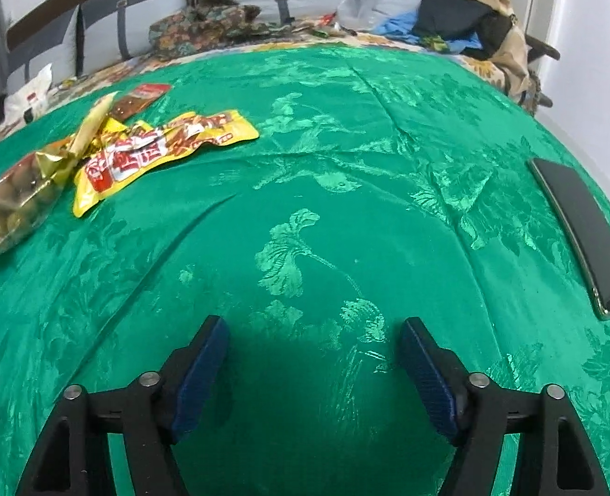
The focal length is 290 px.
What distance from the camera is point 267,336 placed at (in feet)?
0.40

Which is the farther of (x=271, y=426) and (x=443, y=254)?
(x=443, y=254)

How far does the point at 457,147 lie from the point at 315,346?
20.3 cm

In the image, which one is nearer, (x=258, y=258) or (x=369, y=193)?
(x=258, y=258)

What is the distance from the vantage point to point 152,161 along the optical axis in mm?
192

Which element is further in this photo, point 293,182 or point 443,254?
point 293,182

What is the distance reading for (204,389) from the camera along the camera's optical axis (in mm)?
84

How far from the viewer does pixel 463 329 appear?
0.12m

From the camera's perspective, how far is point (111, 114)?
27.3 centimetres

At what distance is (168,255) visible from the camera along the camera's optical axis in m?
0.15

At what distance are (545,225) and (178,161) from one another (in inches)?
11.14

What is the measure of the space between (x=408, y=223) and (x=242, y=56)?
1.375 ft

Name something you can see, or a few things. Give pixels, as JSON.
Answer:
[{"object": "gold bag", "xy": [19, 202]}]

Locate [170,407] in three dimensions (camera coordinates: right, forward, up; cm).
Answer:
(-3.6, 6.3, -4.3)

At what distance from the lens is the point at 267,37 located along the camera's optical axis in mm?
726

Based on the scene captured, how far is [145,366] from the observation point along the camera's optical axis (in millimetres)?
110

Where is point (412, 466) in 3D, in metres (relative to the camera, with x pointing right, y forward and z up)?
(0.041, 0.083, -0.085)

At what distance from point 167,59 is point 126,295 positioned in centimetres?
91.9
